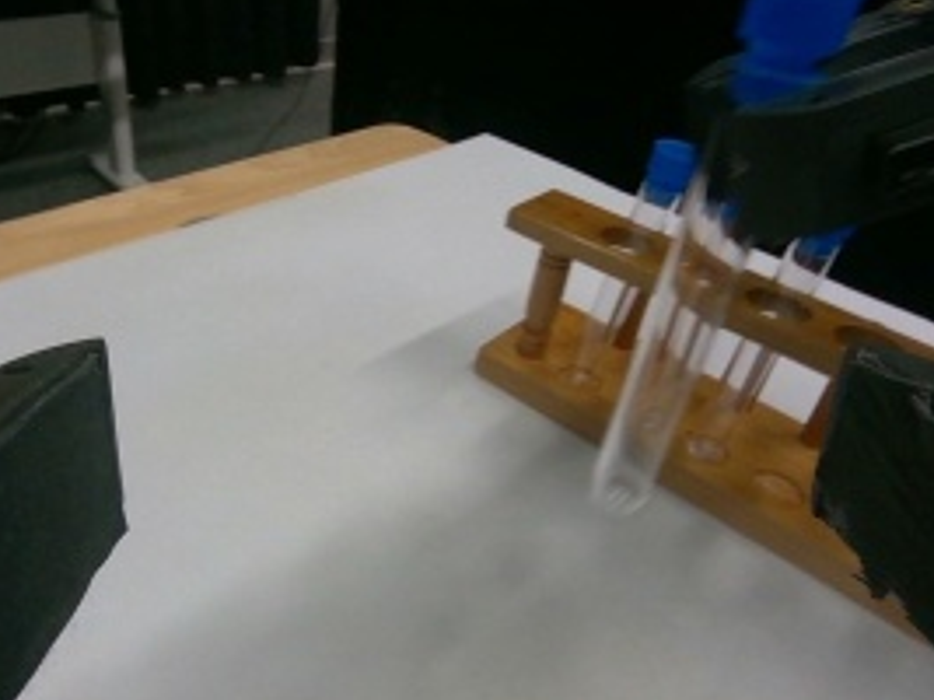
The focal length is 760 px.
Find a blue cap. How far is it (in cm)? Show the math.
Pixel: (806, 5)
Endpoints: (739, 23), (829, 52)
Apparent size = √((829 - 739)² + (52 - 23)²) = 95 px
Physical size ≈ 1.4 cm
Distance from the camera = focal length × physical size / apparent size = 760 × 1.4 / 95 = 11.2 cm
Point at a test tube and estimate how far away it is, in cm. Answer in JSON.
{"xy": [669, 162], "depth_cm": 26.8}
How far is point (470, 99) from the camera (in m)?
1.286
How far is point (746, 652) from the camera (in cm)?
24.9
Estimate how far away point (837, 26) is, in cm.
11.7
